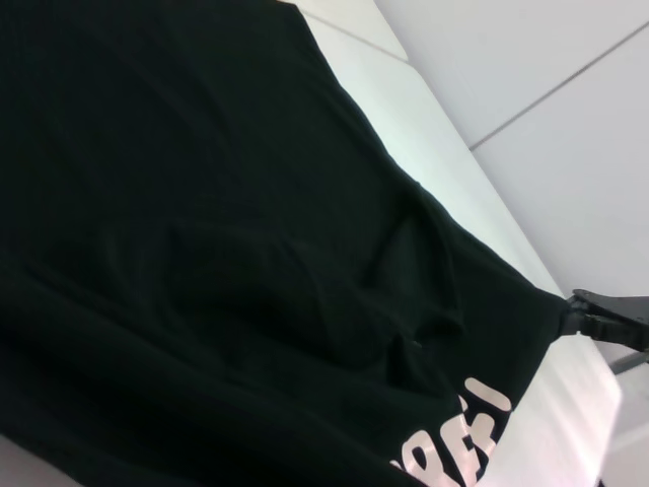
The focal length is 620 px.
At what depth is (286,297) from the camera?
334 millimetres

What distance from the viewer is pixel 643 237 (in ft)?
2.811

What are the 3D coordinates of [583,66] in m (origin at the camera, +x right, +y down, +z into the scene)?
(0.369, -0.251, 0.867)

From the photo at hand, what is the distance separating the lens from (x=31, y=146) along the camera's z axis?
28.1 cm

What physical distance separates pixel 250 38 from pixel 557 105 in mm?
554

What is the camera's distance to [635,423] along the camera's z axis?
6.891 ft

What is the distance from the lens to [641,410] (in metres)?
2.089

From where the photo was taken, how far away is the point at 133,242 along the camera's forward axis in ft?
0.951

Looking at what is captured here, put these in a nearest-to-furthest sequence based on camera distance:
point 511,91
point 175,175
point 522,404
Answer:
point 175,175, point 522,404, point 511,91

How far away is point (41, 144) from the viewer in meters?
0.285

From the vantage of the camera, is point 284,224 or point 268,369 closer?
point 268,369

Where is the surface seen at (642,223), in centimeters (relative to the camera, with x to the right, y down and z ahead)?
(44.5, -3.2, 85.5)

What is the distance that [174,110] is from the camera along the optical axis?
376 mm

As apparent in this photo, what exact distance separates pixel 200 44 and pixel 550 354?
50.1 cm

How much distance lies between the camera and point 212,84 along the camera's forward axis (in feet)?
1.386

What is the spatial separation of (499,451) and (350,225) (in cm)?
20.2

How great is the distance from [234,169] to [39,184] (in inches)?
5.31

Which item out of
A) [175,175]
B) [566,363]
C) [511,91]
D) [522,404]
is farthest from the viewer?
[511,91]

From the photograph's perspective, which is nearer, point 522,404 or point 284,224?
point 284,224

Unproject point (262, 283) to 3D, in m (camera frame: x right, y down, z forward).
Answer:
(-0.029, 0.020, 0.327)

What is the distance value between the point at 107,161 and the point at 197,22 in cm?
18.9

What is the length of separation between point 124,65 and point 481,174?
66.2cm

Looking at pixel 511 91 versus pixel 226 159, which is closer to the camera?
pixel 226 159
